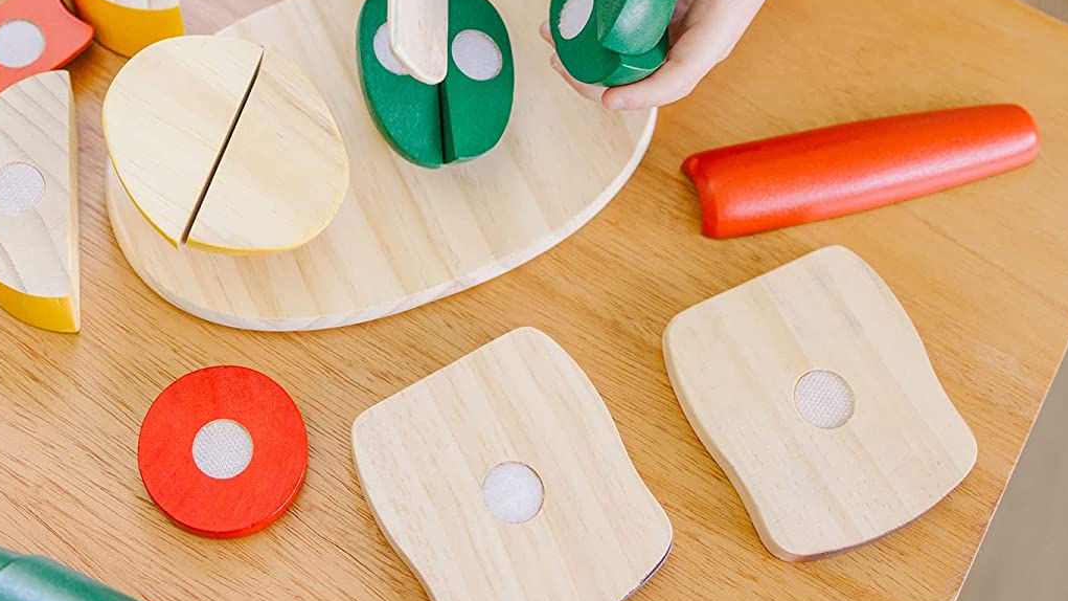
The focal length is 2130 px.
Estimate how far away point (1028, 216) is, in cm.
75.6
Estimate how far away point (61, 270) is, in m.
0.712
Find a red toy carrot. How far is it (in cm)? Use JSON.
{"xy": [854, 165], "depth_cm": 74.9}
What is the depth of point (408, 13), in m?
0.705
